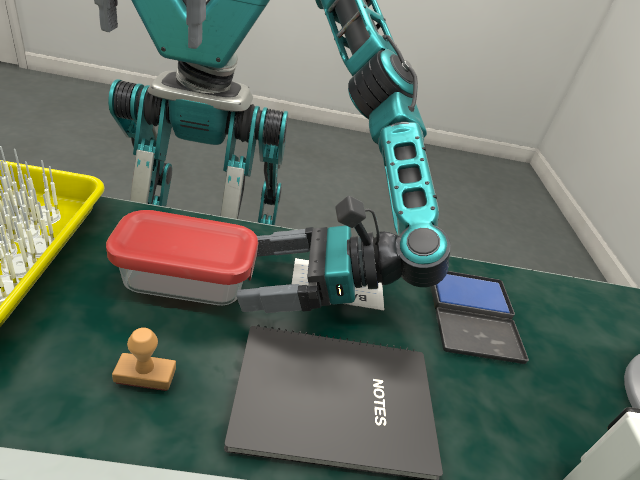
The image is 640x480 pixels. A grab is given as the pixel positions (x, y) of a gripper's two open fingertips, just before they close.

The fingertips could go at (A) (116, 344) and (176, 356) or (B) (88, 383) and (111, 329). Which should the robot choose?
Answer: A

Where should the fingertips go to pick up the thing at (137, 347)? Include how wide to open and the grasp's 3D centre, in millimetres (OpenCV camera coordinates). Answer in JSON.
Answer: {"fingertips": [[110, 346], [176, 367]], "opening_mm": 70, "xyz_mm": [-174, 115, 461]}

